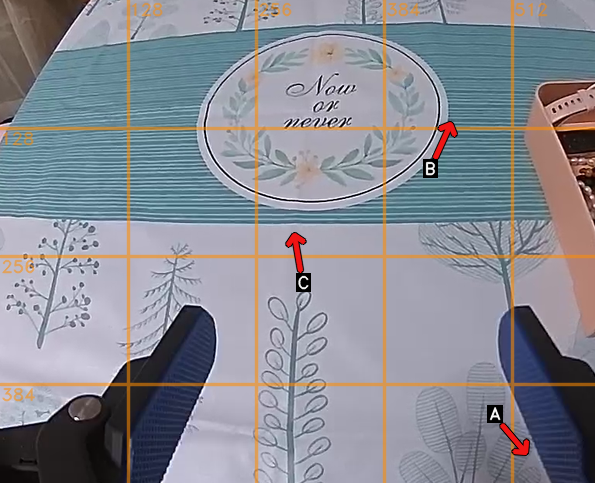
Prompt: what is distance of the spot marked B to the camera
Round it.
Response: The depth is 0.35 meters.

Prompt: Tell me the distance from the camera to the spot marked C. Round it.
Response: Around 0.32 meters.

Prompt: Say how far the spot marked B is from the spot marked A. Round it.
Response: About 0.25 meters, straight-line.

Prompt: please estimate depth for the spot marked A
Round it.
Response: 0.22 meters, roughly.

